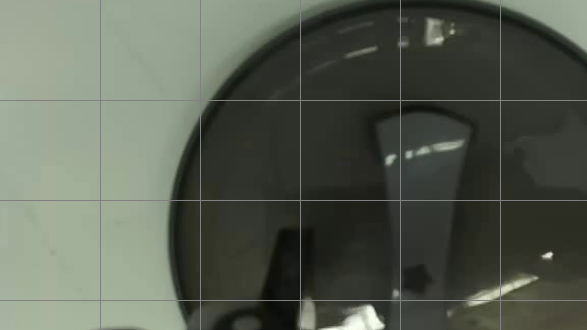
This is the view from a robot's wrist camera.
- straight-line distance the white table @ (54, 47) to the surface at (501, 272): 11.2 cm
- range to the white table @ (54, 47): 17.3 cm
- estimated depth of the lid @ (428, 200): 15.7 cm
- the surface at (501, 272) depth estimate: 16.2 cm
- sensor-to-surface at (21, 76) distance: 17.6 cm
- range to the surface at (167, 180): 17.6 cm
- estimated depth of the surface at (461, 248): 16.2 cm
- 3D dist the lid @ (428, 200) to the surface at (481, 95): 2.5 cm
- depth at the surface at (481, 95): 15.4 cm
